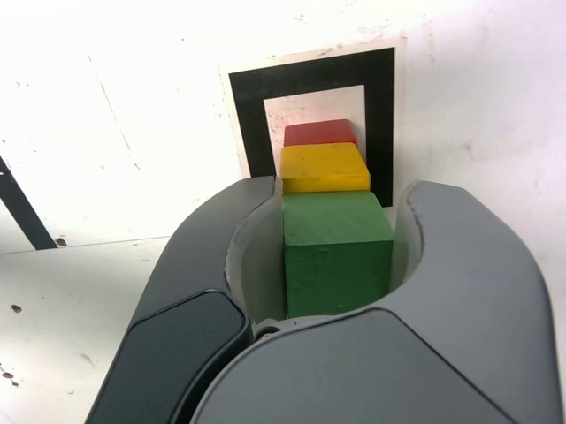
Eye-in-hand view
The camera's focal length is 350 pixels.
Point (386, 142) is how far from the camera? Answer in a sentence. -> Point (386, 142) is at a depth of 22.5 centimeters.
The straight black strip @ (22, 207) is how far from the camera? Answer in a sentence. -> The straight black strip @ (22, 207) is at a depth of 25.9 centimeters.
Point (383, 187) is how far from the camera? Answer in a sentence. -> Point (383, 187) is at a depth of 24.2 centimeters.
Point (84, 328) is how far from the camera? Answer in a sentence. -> Point (84, 328) is at a depth of 33.0 centimeters.
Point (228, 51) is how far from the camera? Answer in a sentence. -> Point (228, 51) is at a depth of 19.9 centimeters.
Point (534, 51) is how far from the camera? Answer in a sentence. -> Point (534, 51) is at a depth of 19.4 centimeters.
